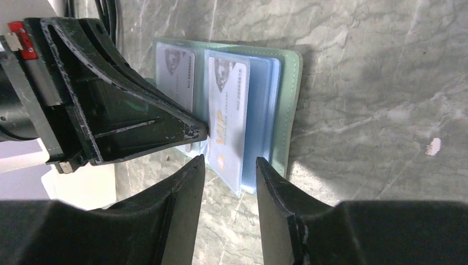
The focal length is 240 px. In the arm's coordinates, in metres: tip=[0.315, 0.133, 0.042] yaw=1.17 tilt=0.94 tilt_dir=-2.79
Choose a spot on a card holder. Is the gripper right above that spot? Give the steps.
Card holder: pixel (288, 57)
Where the gripper would land: (242, 156)
Error right in the image ≈ 0.025 m
Error up in the image ≈ 0.062 m
Image right, in the arm's axes = (cos(yaw), sin(yaw)) = (cos(1.17), sin(1.17)) = (0.390, 0.921)
Image up, in the arm's axes = (-sin(yaw), cos(yaw)) = (-0.921, 0.390)
Move = error right × image right + error up × image up = 0.025 × (0.390, 0.921) + 0.062 × (-0.921, 0.390) = (-0.047, 0.047) m
New position = tip + move = (0.315, 0.133) + (-0.047, 0.047) = (0.268, 0.180) m
Length of the move = √((-0.047)² + 0.047²) = 0.066 m
Lined up (within 0.02 m)? 0.066 ≥ 0.02, so no
